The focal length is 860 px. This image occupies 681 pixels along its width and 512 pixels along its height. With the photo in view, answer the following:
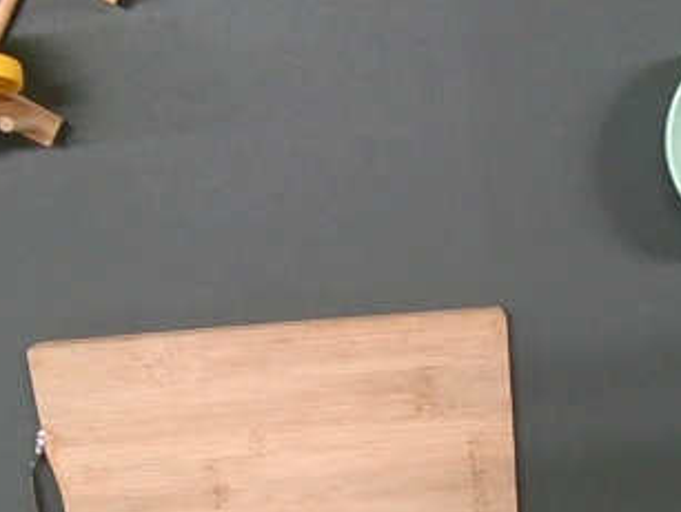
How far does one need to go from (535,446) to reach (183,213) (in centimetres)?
29.5

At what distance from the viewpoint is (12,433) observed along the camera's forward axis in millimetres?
630

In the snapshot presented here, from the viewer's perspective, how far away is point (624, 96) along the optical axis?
1.847 ft

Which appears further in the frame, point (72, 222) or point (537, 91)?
point (72, 222)

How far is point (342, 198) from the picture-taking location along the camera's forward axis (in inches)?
23.14

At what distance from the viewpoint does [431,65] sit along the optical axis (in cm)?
57.1

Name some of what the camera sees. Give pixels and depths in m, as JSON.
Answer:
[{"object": "wooden cutting board", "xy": [276, 475], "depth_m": 0.606}]

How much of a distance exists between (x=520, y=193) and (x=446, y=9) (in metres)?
0.13

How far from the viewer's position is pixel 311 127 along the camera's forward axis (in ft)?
1.91

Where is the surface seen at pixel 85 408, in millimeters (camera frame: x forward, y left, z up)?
(613, 178, -108)

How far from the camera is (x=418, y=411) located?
58.9 centimetres

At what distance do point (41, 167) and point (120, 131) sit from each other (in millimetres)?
60

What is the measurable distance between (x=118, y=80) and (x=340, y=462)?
29.6 cm

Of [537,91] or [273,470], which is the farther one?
[273,470]

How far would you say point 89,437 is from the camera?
24.23 inches

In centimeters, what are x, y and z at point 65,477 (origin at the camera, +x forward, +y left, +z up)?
(62.2, 19.7, -16.0)

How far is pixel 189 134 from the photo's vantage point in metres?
0.59

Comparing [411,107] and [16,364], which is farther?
[16,364]
